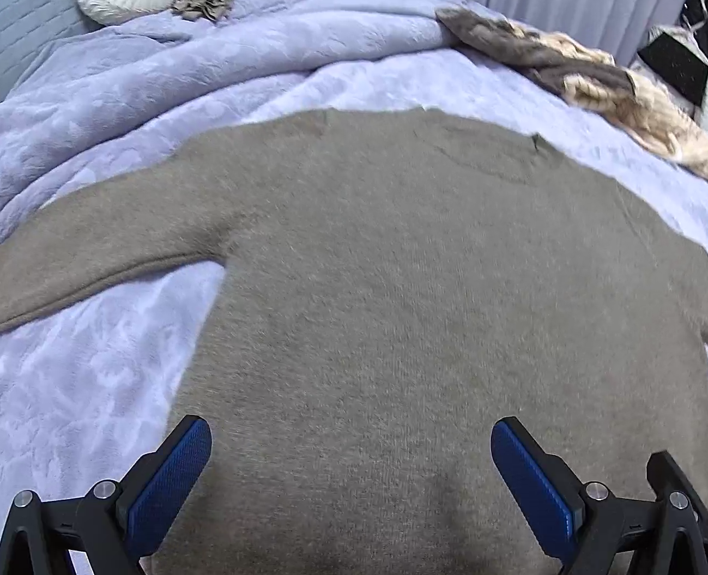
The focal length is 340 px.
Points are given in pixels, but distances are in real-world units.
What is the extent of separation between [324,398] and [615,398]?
0.19m

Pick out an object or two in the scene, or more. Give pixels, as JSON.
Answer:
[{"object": "lilac blanket", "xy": [47, 386]}]

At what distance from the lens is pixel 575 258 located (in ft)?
0.73

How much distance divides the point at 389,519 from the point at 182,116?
1.233 feet

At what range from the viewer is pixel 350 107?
0.31 meters

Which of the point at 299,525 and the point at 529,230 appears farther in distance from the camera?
the point at 529,230

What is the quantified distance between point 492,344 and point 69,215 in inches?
13.44

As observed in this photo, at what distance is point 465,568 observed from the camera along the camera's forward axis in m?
0.11

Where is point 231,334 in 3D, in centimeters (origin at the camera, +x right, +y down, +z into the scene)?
(-6.3, 2.3, 16.5)

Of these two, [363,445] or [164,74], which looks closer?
[363,445]

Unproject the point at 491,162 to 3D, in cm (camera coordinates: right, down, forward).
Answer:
(12.3, -11.5, 27.2)

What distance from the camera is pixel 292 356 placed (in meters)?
0.17

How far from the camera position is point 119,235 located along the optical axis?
7.93 inches

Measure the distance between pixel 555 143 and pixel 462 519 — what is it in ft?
1.28

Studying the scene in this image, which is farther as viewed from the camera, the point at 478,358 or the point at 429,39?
the point at 429,39

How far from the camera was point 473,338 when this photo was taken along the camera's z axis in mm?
178

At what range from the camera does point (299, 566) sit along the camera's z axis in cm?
11.0

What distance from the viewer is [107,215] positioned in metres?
0.21
